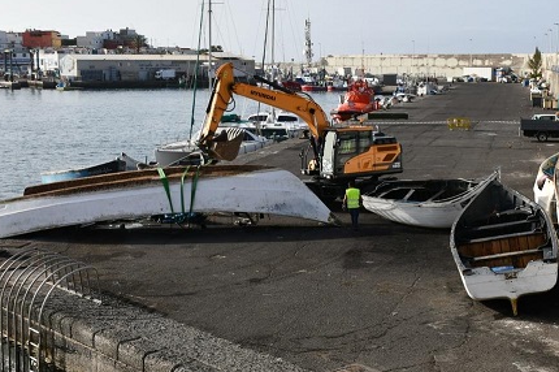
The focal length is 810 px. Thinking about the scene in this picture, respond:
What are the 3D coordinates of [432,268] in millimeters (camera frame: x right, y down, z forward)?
(3123, 1689, 16423)

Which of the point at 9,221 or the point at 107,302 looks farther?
the point at 9,221

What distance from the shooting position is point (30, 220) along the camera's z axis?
63.6ft

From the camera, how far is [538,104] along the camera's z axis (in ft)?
229

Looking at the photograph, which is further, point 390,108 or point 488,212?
point 390,108

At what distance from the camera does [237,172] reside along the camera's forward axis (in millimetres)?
20332

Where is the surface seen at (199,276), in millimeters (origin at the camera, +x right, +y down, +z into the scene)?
(-1593, 1805, 16299)

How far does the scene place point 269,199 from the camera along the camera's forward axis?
20390 millimetres

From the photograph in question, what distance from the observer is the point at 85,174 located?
92.8 feet

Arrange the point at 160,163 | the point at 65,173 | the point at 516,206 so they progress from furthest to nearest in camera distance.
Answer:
the point at 160,163 > the point at 65,173 > the point at 516,206

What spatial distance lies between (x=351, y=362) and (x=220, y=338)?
224 centimetres

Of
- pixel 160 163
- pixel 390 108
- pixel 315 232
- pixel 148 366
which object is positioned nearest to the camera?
pixel 148 366

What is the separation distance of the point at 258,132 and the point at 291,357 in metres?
37.3

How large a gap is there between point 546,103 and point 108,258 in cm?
5775

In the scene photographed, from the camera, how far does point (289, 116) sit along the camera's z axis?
179 ft

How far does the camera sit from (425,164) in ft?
106

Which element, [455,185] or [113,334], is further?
[455,185]

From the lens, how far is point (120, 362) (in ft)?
40.8

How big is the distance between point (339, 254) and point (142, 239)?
4900mm

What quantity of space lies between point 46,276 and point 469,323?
7658mm

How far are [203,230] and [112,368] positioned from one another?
26.0 ft

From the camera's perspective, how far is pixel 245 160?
35401mm

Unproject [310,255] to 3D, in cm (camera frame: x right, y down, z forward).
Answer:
(67, 152, 1768)
